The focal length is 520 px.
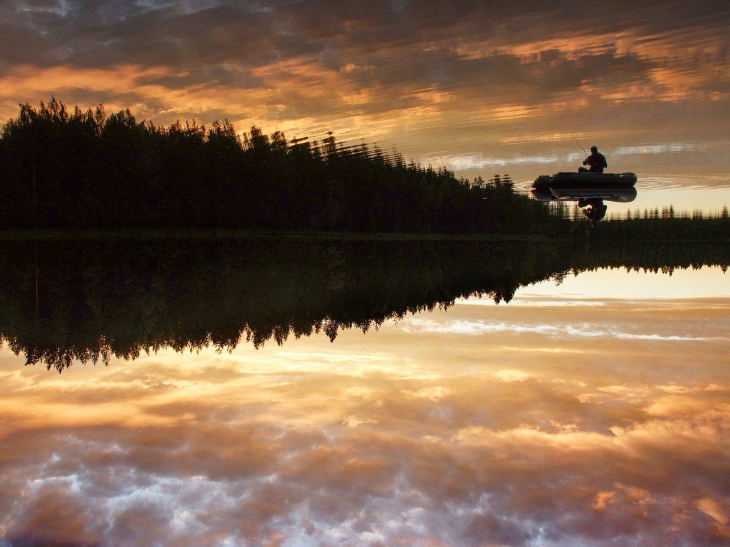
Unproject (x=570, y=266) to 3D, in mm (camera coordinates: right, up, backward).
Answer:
(13686, 475, -35156)

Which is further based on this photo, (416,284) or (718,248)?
(718,248)

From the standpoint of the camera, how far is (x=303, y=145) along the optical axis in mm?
78954

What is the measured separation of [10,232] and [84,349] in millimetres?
53808

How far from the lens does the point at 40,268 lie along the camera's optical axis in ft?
76.3

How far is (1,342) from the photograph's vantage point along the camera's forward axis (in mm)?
10310

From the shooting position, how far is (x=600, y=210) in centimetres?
1984

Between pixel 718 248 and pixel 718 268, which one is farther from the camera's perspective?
pixel 718 248

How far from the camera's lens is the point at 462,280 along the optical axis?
2365 cm

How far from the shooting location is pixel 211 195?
2475 inches

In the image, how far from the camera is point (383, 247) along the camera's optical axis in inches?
2120

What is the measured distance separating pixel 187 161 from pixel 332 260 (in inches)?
1412

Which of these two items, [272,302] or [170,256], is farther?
[170,256]

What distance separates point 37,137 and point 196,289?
5040 cm

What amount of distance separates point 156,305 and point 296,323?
5.02m

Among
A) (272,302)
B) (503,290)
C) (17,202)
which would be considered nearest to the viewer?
(272,302)

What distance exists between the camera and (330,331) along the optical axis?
12.0 metres

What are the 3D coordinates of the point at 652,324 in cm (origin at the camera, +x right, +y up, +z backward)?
(668, -119, -1231)

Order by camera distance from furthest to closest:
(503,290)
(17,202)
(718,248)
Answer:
(718,248), (17,202), (503,290)

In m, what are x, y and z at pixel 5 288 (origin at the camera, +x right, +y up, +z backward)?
(-12.23, -0.50, -17.38)

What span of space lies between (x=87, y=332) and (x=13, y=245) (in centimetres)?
3527

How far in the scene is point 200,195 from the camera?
62177 millimetres

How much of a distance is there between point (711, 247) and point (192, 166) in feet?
229
